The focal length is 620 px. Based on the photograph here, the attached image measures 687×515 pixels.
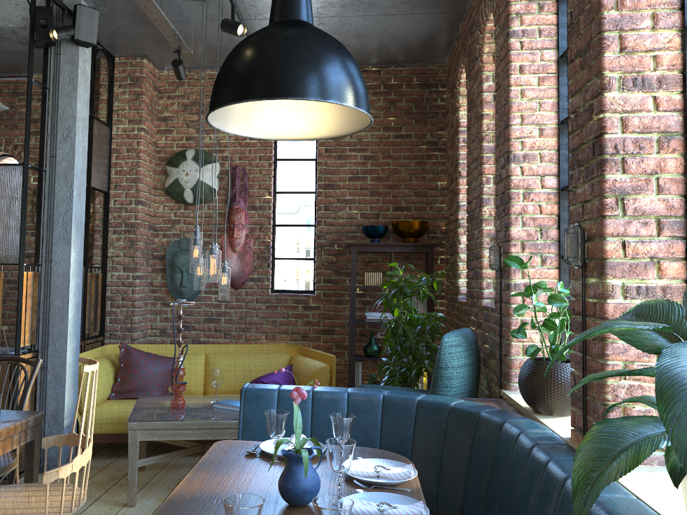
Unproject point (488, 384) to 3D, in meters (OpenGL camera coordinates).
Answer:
(0.83, -0.73, -3.70)

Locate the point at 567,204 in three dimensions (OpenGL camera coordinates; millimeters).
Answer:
(1118, 268, -3229)

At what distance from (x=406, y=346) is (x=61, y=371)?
2376mm

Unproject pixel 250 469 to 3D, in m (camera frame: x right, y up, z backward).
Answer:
(-0.34, -0.78, -2.27)

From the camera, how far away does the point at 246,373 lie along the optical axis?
206 inches

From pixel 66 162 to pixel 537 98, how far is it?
3065 millimetres

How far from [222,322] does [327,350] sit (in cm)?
100

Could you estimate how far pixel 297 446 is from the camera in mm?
1970

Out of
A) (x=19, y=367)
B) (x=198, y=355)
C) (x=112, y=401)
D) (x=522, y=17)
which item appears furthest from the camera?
(x=198, y=355)

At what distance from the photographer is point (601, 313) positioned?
2032 millimetres

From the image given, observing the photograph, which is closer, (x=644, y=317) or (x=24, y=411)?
(x=644, y=317)

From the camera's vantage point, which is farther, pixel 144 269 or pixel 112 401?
pixel 144 269

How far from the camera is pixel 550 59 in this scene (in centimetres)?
327

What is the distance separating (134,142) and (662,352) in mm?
4870

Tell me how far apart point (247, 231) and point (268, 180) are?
0.51 meters

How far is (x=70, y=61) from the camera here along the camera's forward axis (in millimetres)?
4164

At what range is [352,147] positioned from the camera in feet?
18.4

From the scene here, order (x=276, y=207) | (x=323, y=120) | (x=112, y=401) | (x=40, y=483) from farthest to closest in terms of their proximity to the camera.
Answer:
(x=276, y=207) → (x=112, y=401) → (x=40, y=483) → (x=323, y=120)

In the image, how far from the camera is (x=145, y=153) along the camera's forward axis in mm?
5387

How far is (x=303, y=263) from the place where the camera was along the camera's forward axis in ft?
18.8

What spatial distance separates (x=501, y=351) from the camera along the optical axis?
337 cm

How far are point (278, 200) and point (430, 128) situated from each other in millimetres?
1524

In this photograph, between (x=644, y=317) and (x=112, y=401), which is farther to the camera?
(x=112, y=401)
